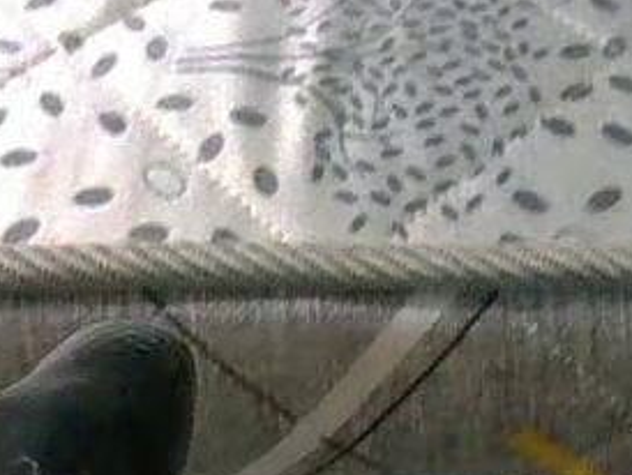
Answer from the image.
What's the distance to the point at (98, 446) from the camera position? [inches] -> About 3.1 in.
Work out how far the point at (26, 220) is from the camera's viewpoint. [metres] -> Roughly 0.221 m.
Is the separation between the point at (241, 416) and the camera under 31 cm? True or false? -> true
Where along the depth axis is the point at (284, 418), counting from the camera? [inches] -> About 8.4 in from the camera.
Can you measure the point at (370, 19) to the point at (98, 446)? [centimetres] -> Best guess: 19.3 cm.
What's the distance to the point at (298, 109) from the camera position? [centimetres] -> Maybe 23.4 cm.
